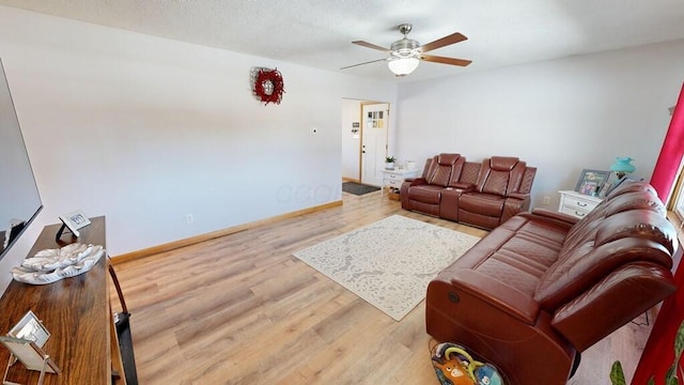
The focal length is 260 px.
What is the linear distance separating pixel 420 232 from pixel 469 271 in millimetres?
2074

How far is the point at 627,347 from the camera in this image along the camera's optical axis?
177 centimetres

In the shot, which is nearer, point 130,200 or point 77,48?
point 77,48

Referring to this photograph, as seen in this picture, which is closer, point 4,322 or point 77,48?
point 4,322

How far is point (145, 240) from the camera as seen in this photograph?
9.88 feet

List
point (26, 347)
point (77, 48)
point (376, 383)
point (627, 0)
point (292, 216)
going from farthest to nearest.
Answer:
point (292, 216), point (77, 48), point (627, 0), point (376, 383), point (26, 347)

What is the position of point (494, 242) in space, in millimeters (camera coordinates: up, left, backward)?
(-435, -1333, -2295)

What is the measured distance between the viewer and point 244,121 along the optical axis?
354 cm

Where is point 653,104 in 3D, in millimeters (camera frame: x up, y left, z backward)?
(1032, -3646, -3068)

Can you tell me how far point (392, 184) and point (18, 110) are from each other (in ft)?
16.1

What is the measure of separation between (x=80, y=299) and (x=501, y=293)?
1950 mm

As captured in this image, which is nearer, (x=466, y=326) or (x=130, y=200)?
(x=466, y=326)

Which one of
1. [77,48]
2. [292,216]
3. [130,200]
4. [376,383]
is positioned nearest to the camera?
[376,383]

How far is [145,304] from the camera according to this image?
7.20ft

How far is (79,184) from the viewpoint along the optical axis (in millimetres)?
2566

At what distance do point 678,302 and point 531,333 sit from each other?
549mm

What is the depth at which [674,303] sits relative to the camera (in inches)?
43.4

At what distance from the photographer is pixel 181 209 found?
10.6 feet

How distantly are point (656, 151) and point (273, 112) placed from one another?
15.8 feet

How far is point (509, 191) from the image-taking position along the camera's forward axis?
12.9 ft

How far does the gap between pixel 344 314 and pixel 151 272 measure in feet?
6.77

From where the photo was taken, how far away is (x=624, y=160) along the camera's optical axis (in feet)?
9.90

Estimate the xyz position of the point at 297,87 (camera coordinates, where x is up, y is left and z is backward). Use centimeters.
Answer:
(160, 67, -399)
